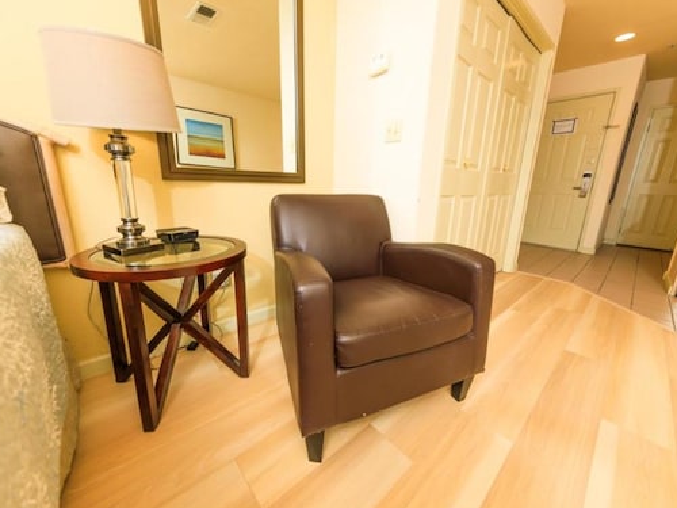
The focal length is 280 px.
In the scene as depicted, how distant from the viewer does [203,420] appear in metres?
1.00

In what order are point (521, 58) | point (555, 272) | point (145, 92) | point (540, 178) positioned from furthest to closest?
point (540, 178) → point (555, 272) → point (521, 58) → point (145, 92)

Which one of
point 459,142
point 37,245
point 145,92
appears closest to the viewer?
point 145,92

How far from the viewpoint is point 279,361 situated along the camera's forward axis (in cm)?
132

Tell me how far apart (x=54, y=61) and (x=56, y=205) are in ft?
1.58

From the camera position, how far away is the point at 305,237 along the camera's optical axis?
1.20 m

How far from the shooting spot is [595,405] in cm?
105

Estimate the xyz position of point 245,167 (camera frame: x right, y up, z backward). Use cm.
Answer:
(-46, 43, -139)

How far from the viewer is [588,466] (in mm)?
830

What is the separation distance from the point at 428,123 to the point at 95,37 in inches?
47.2

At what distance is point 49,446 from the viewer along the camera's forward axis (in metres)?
0.57

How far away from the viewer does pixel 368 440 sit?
0.92 metres

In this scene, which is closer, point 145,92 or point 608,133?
point 145,92

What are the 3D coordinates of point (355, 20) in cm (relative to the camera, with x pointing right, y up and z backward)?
(10, 125, -146)

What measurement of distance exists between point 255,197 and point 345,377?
1033 mm

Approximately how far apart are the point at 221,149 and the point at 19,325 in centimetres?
98

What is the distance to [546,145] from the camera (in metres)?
3.45

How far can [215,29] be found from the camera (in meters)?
1.21

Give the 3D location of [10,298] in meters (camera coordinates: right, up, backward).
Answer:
(-0.63, -0.08, -0.56)

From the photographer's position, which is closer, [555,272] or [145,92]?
[145,92]

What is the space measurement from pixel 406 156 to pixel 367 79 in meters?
0.50

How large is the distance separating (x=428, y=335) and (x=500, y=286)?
5.52 ft
